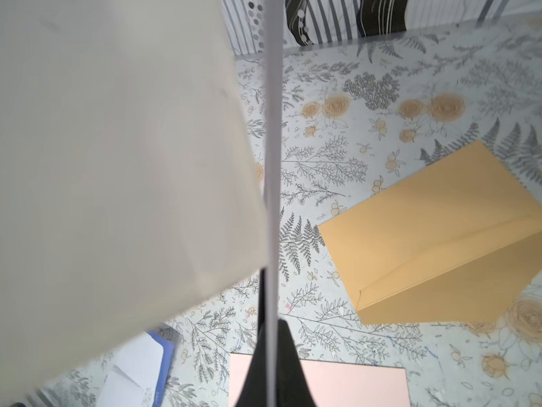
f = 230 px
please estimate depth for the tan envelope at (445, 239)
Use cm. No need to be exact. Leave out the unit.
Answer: 26
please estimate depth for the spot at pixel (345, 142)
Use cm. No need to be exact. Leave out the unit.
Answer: 34
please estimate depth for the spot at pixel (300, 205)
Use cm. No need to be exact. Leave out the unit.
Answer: 34
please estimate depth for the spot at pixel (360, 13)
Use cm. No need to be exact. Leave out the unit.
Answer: 37
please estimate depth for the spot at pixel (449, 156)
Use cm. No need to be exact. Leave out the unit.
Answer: 28
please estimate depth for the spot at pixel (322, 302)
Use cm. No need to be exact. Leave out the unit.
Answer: 30
